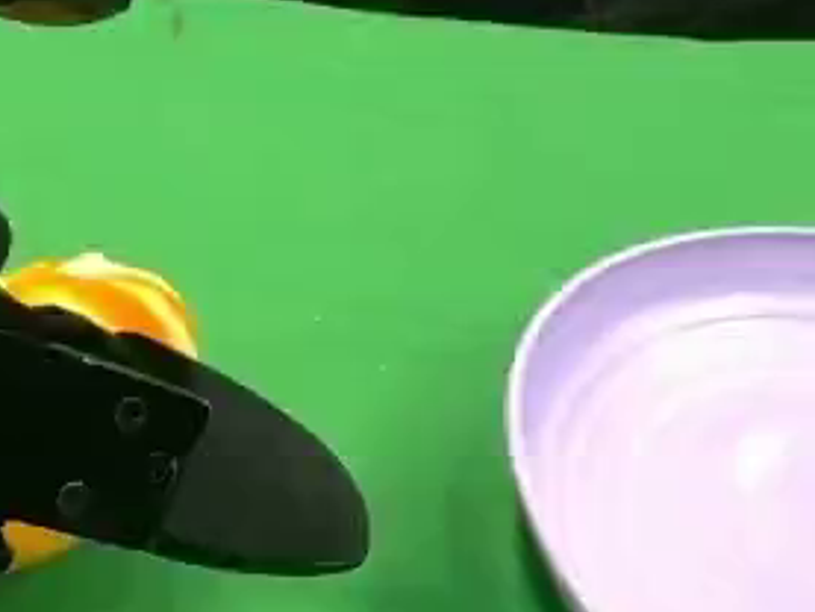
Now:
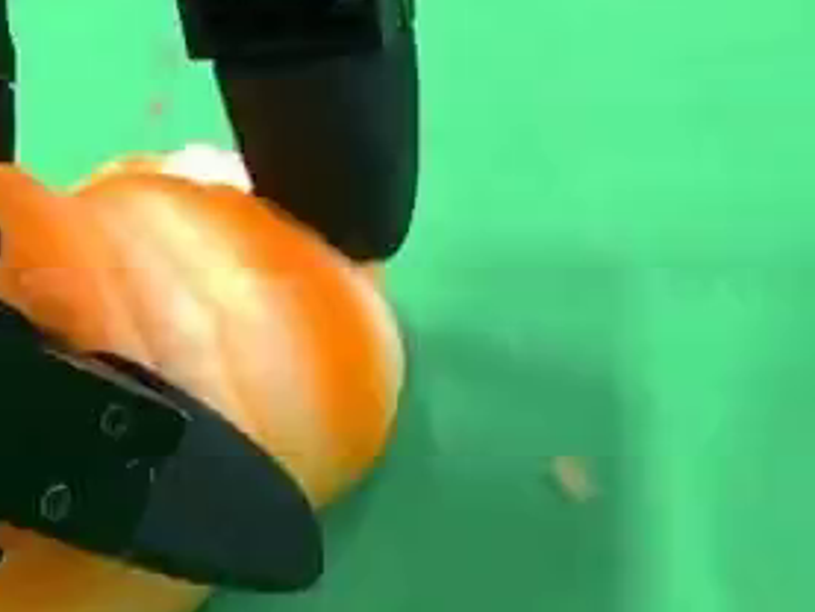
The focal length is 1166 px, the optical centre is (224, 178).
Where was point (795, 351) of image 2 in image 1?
[420, 412]
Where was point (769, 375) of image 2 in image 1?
[403, 424]
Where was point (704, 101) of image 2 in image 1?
[404, 228]
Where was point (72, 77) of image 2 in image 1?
out of view
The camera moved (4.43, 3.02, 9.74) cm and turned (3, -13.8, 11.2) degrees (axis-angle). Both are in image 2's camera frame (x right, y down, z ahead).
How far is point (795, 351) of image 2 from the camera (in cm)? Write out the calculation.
Same point in image 1: (420, 412)
Lens distortion: small
With the camera's turn undone = (420, 412) rotated by (-3, 13.8, -11.2) degrees = (783, 422)
Disparity in y = 422 - 351 = 71 px
Pixels from centre = 422 - 178 = 244 px
Depth = (focal length * move down - pixels from centre * move ahead) / disparity = (1166 * 3.02 - 244 * 9.74) / 71 = (3521.32 - 2376.56) / 71 = 1144.76 / 71 = 16.1 cm
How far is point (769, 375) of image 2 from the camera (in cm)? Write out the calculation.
Same point in image 1: (403, 424)
Lens distortion: small
With the camera's turn undone = (403, 424) rotated by (-3, 13.8, -11.2) degrees = (767, 437)
Disparity in y = 437 - 375 = 62 px
Pixels from centre = 437 - 178 = 259 px
Depth = (focal length * move down - pixels from centre * move ahead) / disparity = (1166 * 3.02 - 259 * 9.74) / 62 = (3521.32 - 2522.66) / 62 = 998.66 / 62 = 16.1 cm
